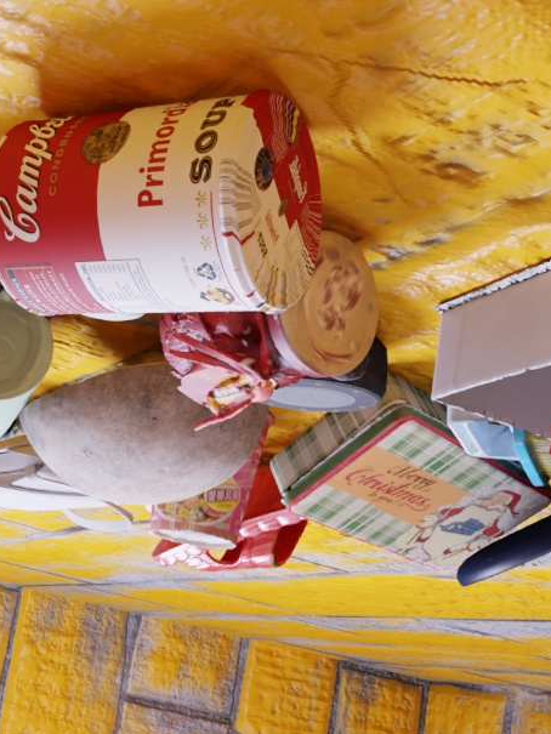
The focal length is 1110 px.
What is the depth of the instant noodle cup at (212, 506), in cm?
89.2
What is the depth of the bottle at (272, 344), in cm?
56.5
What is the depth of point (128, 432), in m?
0.729
